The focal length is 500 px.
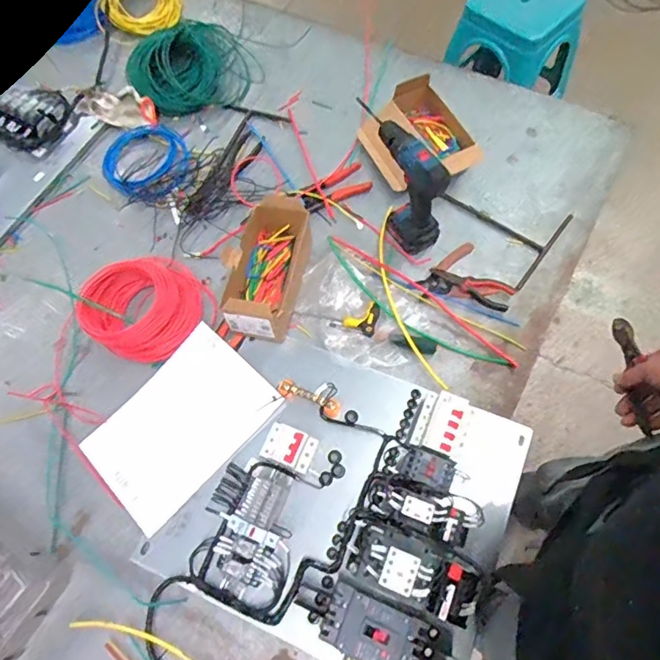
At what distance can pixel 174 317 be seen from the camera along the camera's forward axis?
89.1 centimetres

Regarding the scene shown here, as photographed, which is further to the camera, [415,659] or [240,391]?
[240,391]

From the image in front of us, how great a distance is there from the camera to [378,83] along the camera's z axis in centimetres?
121.4

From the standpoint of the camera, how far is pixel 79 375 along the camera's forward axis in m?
0.882

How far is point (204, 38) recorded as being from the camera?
3.623 feet

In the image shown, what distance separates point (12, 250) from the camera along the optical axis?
1.002 meters

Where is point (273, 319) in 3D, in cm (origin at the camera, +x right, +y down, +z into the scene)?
(-9.0, -1.7, 81.1)

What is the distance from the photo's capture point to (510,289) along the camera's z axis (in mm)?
891

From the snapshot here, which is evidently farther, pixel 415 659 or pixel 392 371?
pixel 392 371

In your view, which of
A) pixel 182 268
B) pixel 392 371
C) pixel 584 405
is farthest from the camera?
pixel 584 405

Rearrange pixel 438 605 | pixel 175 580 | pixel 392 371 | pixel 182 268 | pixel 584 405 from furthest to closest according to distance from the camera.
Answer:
1. pixel 584 405
2. pixel 182 268
3. pixel 392 371
4. pixel 175 580
5. pixel 438 605

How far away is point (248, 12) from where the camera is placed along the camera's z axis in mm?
1200

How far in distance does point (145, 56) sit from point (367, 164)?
522 mm

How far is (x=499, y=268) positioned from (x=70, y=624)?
2.898 ft

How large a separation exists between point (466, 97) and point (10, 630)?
1.228 m

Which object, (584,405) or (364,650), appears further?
(584,405)

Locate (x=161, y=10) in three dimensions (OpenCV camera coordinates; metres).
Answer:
(-0.405, -0.768, 1.211)

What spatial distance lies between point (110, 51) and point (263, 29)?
0.358 meters

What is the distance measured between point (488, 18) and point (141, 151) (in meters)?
1.104

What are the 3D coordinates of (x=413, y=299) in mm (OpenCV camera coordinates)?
(150, -54, 902)

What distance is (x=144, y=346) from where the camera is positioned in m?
0.877

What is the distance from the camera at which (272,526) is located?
736 mm

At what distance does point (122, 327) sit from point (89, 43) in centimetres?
71.5
